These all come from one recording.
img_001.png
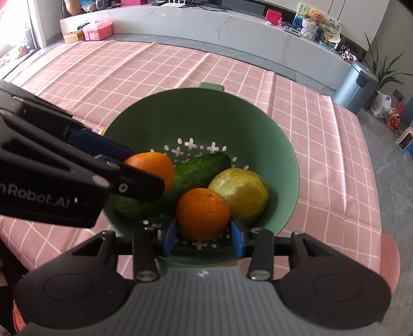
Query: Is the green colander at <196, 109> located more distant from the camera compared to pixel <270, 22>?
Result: No.
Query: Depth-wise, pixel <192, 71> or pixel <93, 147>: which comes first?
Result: Pixel <93, 147>.
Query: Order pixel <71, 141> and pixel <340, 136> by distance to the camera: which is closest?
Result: Pixel <71, 141>.
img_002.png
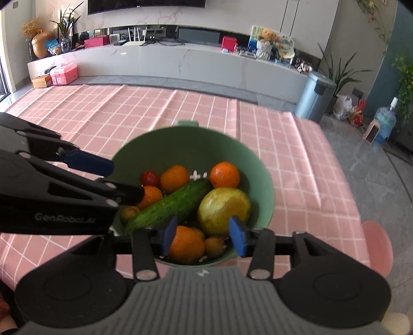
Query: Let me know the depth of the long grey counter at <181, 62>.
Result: Approximately 146.1 cm.
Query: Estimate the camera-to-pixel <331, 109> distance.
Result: Approximately 157.4 cm.
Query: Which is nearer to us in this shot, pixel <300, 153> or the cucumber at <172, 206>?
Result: The cucumber at <172, 206>.
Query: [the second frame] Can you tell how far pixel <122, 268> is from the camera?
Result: Approximately 20.2 cm.
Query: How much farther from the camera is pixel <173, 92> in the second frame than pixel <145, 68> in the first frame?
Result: 14.0 cm.
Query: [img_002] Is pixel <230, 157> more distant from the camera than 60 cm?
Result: No.
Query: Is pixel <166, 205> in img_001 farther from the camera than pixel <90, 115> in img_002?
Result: No.
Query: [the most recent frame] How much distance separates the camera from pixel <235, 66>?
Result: Approximately 143.3 cm.
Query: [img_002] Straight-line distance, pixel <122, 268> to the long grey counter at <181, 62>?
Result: Approximately 166.2 cm.
